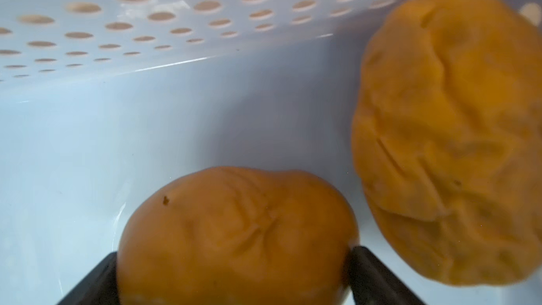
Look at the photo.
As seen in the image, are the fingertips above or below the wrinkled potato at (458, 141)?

below

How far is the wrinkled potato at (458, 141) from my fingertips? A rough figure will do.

about 0.08 m

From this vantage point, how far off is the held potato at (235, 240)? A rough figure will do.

about 0.08 m

